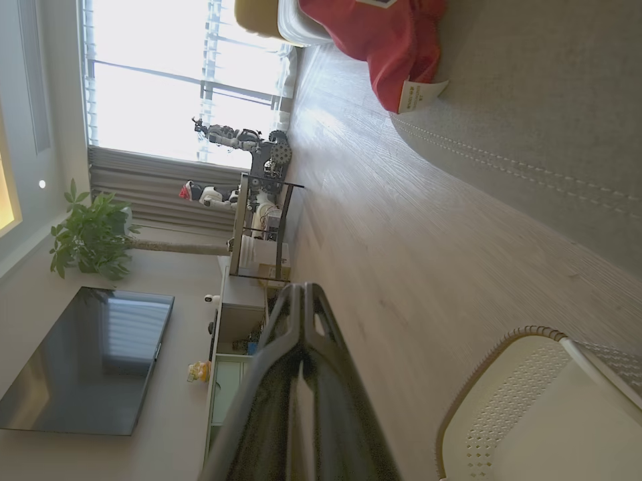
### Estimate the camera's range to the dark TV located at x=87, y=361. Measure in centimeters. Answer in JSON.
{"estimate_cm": 238.8}

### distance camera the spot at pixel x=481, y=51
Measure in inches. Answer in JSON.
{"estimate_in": 10.0}

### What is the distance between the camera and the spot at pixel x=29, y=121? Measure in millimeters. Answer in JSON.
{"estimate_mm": 3079}

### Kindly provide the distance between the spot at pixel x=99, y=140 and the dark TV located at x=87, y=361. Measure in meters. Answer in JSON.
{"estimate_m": 2.607}

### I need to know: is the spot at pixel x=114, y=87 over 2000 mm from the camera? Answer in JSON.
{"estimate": true}

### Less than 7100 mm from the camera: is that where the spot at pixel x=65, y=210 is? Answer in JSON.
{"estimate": true}

